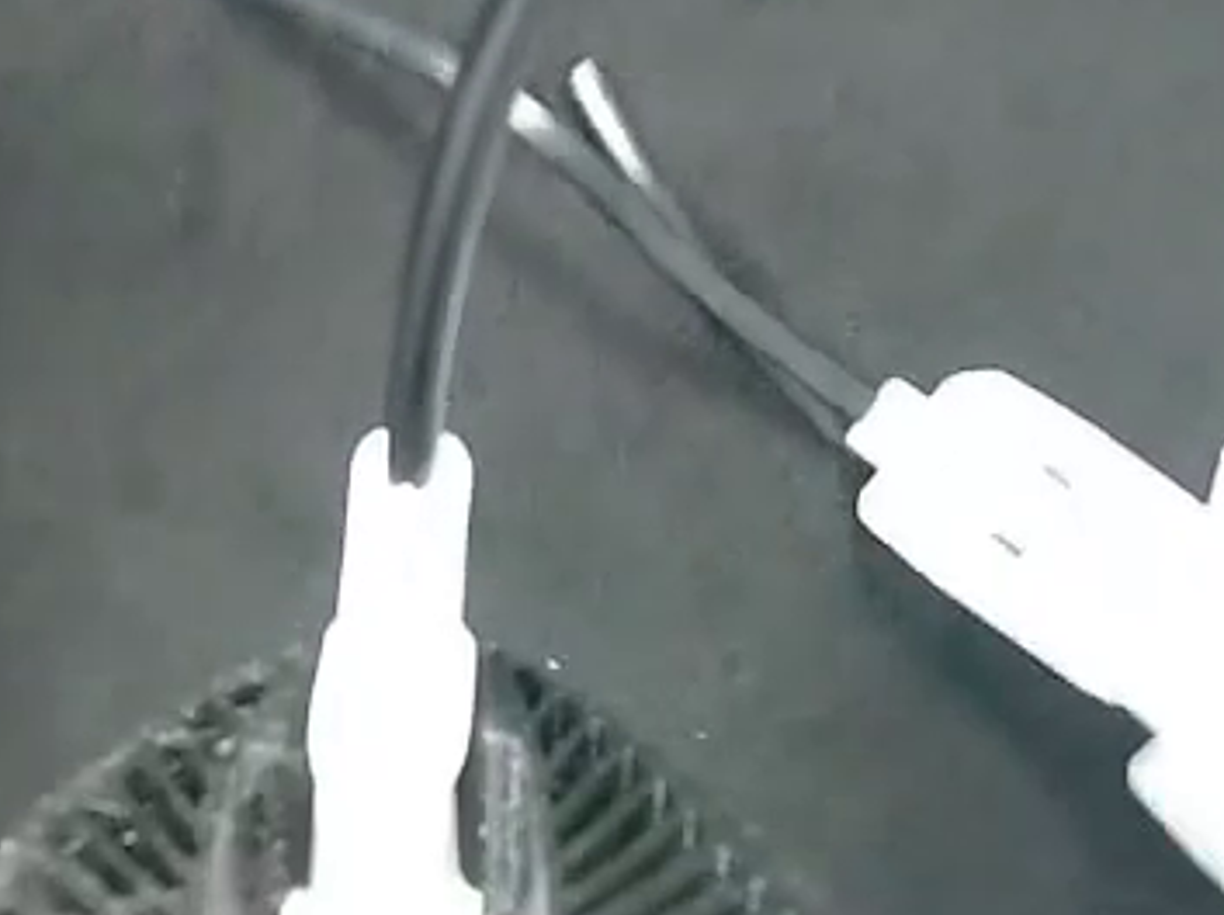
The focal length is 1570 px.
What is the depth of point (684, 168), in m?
0.24
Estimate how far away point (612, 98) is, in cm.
23.6
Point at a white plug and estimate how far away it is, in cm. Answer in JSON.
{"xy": [390, 791], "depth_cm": 12.5}
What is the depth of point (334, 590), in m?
0.23
